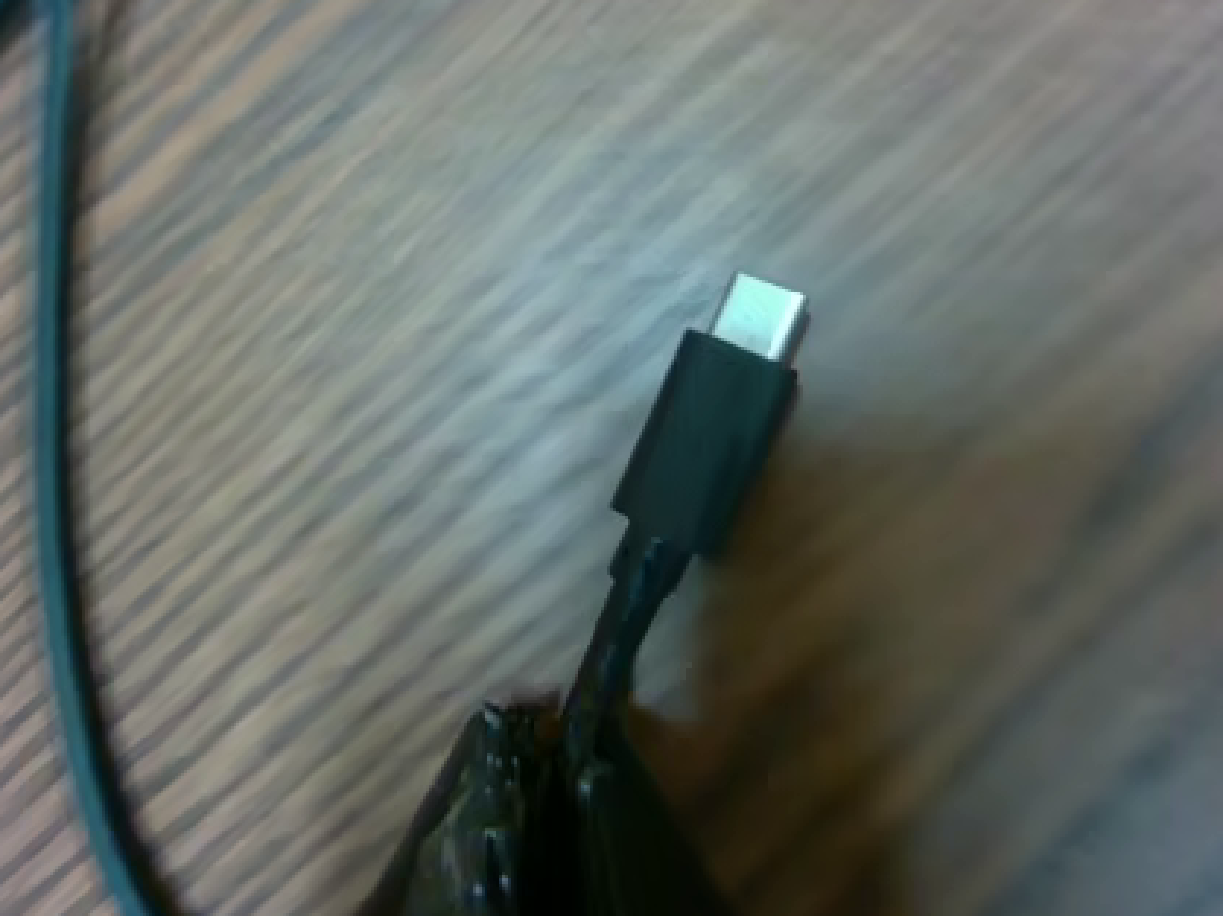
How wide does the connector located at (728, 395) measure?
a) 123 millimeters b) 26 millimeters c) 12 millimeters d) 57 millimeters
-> c) 12 millimeters
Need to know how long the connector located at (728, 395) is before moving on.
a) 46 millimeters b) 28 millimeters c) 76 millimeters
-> b) 28 millimeters
